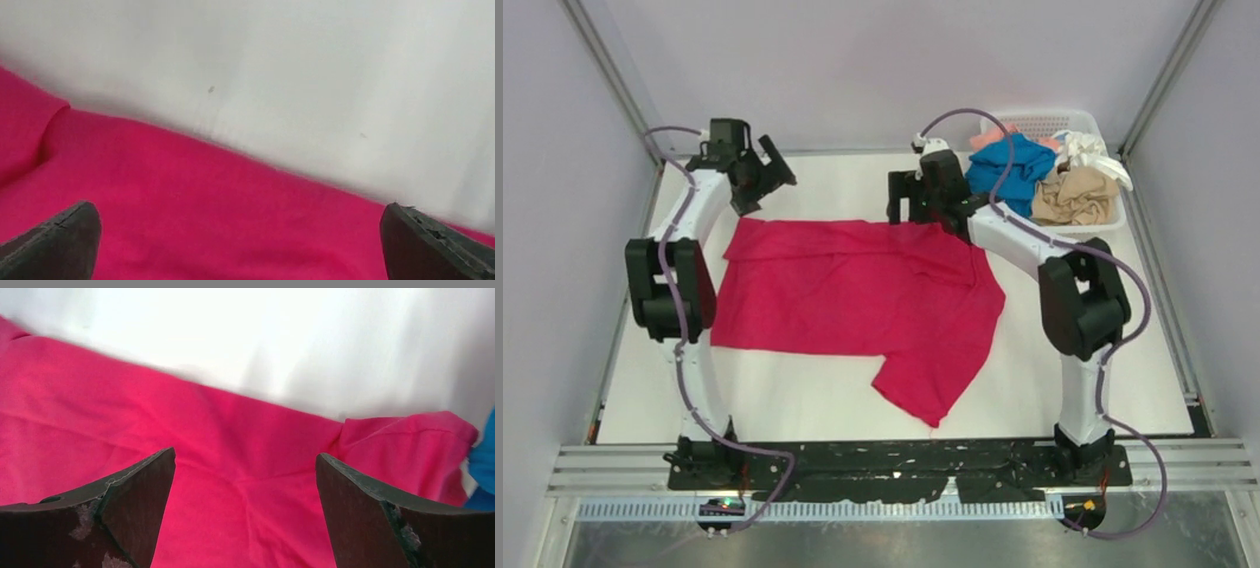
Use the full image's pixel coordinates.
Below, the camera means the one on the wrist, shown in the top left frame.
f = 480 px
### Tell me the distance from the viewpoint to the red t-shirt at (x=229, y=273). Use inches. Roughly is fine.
11 in.

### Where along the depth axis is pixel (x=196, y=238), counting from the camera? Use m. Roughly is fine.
0.26 m.

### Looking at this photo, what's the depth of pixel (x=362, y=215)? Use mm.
302 mm.

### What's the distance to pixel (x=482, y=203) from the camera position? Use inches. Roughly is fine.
14 in.

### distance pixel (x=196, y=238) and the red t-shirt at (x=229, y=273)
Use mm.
32 mm.

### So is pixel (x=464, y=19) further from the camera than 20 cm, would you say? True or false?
True.

